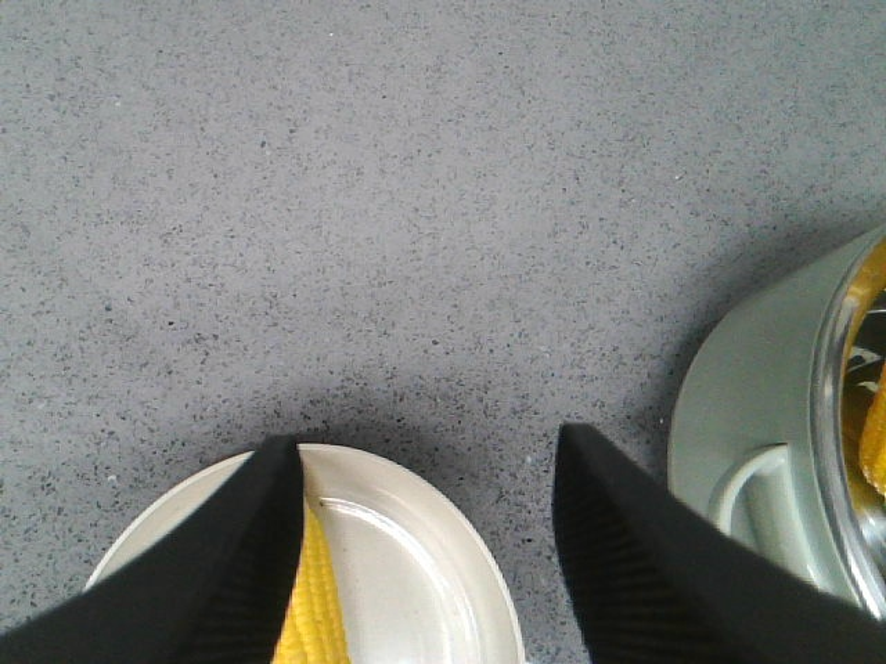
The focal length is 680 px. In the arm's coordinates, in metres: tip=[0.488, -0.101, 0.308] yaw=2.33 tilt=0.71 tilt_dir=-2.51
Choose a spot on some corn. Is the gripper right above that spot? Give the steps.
Corn: at (312, 637)
Going straight down, the gripper lands at: (367, 515)
Gap right in the image ≈ -0.022 m
Gap up in the image ≈ -0.048 m
Image right, in the arm's axes = (cos(yaw), sin(yaw)) = (cos(2.33), sin(2.33)) = (-0.688, 0.725)
Image up, in the arm's axes = (-sin(yaw), cos(yaw)) = (-0.725, -0.688)
Move = gap right × image right + gap up × image up = -0.022 × (-0.688, 0.725) + (-0.048) × (-0.725, -0.688) = (0.050, 0.017) m
Goal = tip + move = (0.488, -0.101) + (0.050, 0.017) = (0.538, -0.084) m
Length of the move = √(0.050² + 0.017²) = 0.053 m
Lined up (within 0.02 m)? 0.053 ≥ 0.02, so no
